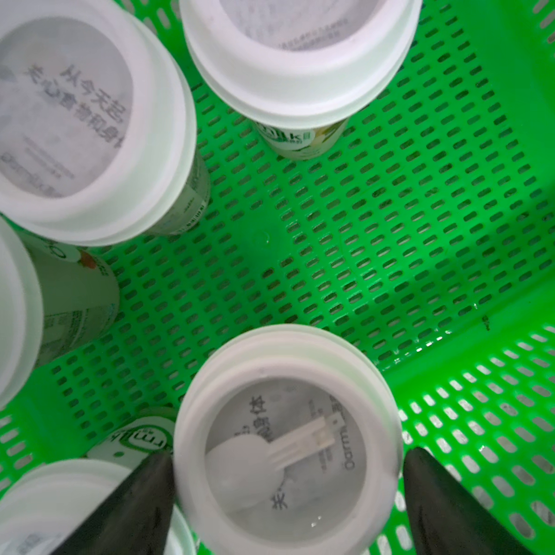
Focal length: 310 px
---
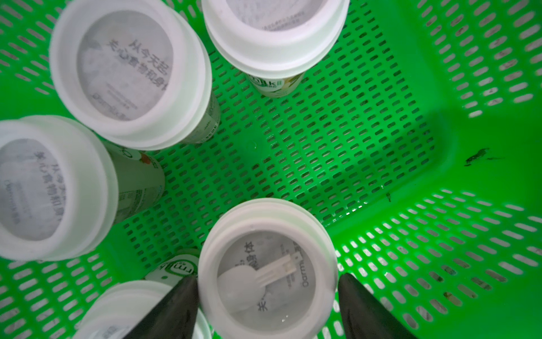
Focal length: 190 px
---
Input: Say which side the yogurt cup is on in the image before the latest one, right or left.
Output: left
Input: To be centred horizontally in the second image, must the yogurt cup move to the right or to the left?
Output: right
